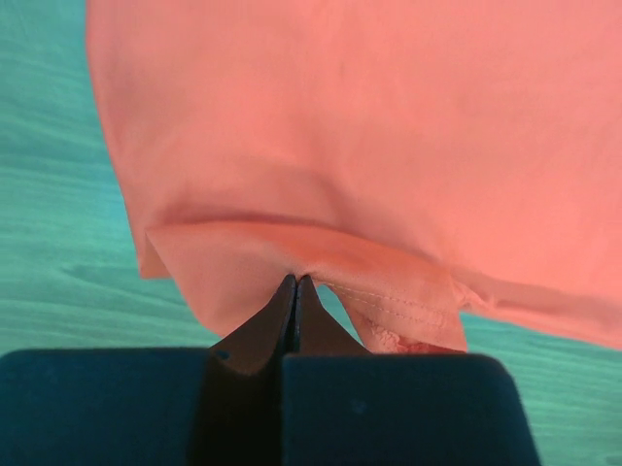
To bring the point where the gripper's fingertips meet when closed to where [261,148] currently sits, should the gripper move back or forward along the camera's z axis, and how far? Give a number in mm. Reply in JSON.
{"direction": "forward", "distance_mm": 59}

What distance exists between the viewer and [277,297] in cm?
11.9

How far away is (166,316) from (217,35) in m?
0.166

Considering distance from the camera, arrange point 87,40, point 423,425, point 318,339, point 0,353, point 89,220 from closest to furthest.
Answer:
point 423,425 → point 318,339 → point 87,40 → point 89,220 → point 0,353

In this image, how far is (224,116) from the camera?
20.2cm

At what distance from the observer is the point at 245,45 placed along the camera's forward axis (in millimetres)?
191

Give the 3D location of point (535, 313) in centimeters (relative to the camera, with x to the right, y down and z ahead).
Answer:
(15.0, 5.1, 25.4)

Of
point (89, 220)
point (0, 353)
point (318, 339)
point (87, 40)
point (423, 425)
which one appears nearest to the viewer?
point (423, 425)

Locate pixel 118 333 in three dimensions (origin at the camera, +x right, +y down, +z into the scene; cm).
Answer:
(-12.5, 6.1, 24.1)

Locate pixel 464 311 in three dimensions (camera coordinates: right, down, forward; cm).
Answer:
(10.0, 4.9, 25.3)

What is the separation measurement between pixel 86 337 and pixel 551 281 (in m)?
0.303

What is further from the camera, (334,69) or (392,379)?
(334,69)

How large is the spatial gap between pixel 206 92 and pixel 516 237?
0.203 meters

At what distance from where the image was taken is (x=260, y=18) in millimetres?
187

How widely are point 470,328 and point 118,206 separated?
0.781ft

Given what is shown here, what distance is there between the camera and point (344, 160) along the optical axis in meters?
0.216

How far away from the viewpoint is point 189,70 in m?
0.193

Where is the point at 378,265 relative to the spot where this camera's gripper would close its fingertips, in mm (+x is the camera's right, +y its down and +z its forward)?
(44, -2, 74)

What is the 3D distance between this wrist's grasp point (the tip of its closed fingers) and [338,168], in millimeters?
92

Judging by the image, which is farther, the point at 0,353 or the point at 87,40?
the point at 0,353

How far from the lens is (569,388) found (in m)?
0.287

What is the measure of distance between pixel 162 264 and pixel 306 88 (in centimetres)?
13.1

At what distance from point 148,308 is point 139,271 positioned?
0.026 meters

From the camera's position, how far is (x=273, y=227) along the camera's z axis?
0.722 ft

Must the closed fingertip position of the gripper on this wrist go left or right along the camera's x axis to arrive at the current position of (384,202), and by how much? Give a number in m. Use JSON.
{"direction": "right", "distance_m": 0.048}

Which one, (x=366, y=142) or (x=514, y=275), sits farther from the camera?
(x=514, y=275)

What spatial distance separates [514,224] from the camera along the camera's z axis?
236 millimetres
